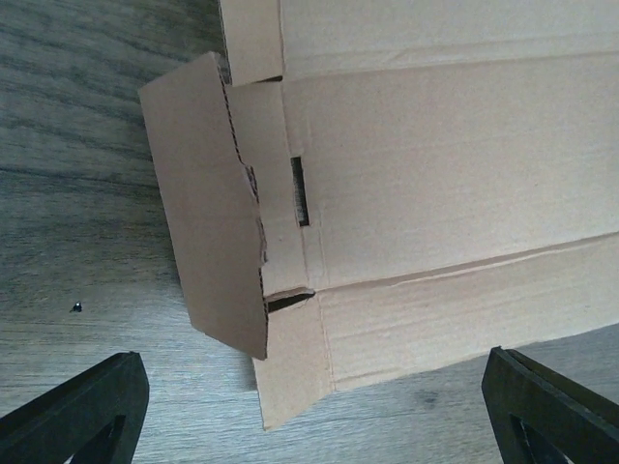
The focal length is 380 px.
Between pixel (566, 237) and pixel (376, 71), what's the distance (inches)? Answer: ~5.5 in
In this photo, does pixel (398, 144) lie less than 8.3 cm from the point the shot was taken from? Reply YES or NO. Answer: NO
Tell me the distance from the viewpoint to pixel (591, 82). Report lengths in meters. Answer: ~0.201 m
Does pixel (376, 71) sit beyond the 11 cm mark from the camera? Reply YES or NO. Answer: YES
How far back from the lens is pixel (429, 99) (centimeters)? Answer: ~17.2 cm
